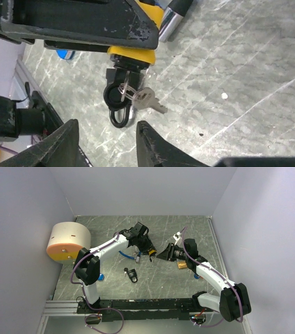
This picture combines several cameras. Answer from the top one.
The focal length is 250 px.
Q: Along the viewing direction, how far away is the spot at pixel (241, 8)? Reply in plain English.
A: The spot at pixel (241, 8) sits about 27.2 cm away.
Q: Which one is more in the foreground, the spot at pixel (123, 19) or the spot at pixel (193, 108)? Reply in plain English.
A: It looks like the spot at pixel (123, 19) is nearer.
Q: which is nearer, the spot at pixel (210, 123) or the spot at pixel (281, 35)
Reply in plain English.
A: The spot at pixel (281, 35) is in front.
